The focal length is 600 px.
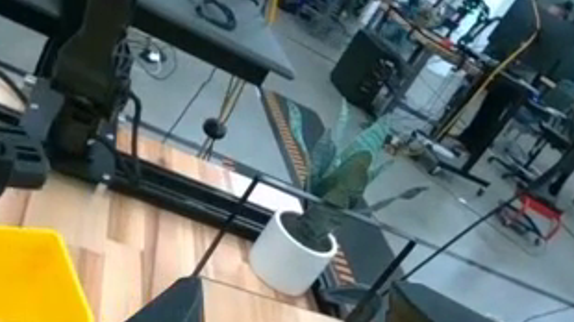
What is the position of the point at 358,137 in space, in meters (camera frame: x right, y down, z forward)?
(0.082, -0.026, 0.709)

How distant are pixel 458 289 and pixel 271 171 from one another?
1166mm

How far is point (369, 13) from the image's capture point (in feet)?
17.863

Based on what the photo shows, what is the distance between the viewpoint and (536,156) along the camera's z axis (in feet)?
16.716

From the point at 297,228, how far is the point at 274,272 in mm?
64

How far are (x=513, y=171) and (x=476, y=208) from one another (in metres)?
0.825

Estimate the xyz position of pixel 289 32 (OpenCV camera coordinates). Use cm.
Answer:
(1.5, -114.7, 548.4)

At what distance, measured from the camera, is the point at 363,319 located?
729mm

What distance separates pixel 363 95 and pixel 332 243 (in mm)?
4226

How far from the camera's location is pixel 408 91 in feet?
16.326

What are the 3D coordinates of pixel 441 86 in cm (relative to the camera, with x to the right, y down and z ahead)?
(121.7, -58.6, 489.6)

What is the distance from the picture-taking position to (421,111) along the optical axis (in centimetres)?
498.3

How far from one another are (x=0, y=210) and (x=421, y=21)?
5.004 meters

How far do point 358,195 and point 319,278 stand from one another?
6.00 inches

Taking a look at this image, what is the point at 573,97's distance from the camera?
485.4cm

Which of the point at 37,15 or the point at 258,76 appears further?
the point at 258,76

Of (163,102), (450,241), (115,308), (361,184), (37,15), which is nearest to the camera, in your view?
(115,308)

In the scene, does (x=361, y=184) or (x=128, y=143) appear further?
(x=128, y=143)

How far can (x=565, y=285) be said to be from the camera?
13.718ft

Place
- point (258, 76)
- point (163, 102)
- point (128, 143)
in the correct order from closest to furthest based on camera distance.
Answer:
point (128, 143), point (258, 76), point (163, 102)

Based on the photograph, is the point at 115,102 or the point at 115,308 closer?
the point at 115,308

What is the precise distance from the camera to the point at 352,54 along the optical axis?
497.3 centimetres

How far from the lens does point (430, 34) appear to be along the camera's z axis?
505.4 cm
